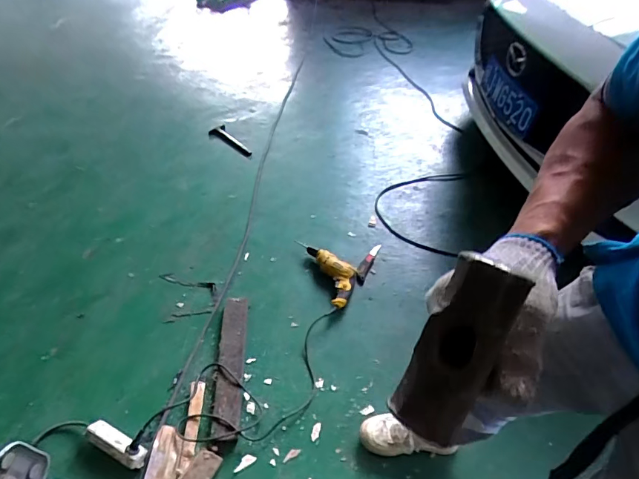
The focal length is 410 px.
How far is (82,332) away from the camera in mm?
1374

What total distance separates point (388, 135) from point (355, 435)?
1439mm

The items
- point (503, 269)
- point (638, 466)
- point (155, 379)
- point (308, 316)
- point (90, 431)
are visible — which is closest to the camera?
point (503, 269)

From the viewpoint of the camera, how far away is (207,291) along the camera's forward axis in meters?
1.478

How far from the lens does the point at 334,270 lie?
146.6 cm

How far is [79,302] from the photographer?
58.25 inches

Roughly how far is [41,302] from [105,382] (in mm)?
513

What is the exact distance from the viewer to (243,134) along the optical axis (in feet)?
8.468

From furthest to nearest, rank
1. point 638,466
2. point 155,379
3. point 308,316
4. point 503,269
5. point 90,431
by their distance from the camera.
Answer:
point 308,316
point 155,379
point 90,431
point 638,466
point 503,269

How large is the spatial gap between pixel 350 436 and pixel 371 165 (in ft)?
3.951

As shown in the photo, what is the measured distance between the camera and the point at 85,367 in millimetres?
1263

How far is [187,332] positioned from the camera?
4.483 feet

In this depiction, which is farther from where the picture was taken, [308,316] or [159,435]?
[308,316]

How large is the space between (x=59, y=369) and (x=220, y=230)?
74.6cm

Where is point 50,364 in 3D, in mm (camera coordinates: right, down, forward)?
(-843, 393, 1298)

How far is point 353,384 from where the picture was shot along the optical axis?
123.8cm

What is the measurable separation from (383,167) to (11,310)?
1584 mm

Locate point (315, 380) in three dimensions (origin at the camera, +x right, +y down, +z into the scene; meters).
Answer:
(-0.013, 0.424, 1.241)

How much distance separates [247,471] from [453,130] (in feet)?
5.801

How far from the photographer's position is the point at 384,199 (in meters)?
1.756

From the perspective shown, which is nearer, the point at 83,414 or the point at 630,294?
the point at 630,294

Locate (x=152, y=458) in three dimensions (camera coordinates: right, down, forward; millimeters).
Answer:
(-434, 569, 1074)

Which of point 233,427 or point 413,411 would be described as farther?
point 233,427
